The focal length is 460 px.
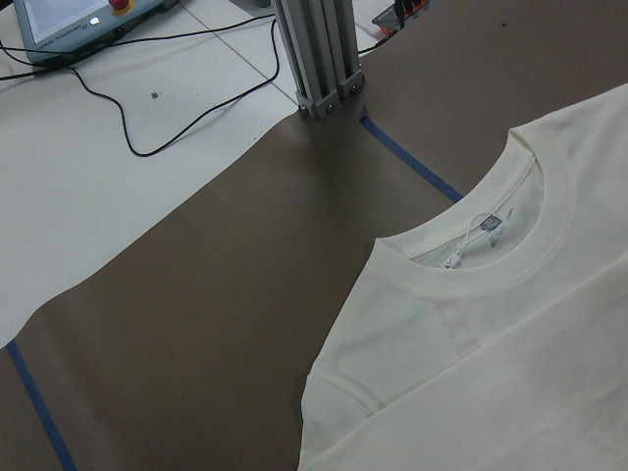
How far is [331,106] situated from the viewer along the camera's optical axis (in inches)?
18.18

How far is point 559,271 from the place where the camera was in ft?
1.205

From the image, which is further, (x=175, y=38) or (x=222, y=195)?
(x=175, y=38)

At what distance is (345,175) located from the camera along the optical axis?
0.441m

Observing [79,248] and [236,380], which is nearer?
[236,380]

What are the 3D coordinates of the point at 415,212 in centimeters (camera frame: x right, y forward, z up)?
(9.1, 41.2, 2.3)

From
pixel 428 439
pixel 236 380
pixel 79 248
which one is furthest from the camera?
pixel 79 248

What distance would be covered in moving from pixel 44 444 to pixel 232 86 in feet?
1.615

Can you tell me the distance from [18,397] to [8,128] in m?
0.487

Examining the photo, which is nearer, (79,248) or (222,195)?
(222,195)

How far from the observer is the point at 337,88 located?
45.3cm

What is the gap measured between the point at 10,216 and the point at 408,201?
55.3 centimetres

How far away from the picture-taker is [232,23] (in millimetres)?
715

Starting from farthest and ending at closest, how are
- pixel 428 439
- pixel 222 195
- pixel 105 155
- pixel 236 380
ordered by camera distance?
pixel 105 155, pixel 222 195, pixel 236 380, pixel 428 439

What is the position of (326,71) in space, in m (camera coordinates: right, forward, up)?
(0.011, 0.426, 0.156)

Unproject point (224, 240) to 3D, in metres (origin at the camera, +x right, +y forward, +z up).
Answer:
(-0.086, 0.435, -0.003)

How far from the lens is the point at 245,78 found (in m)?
0.662

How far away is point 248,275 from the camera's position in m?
0.416

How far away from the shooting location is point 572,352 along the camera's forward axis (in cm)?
33.9

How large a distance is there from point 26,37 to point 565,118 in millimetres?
804

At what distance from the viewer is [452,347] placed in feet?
1.173

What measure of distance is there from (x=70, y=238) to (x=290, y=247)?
348 mm

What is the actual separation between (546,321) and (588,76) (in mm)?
251
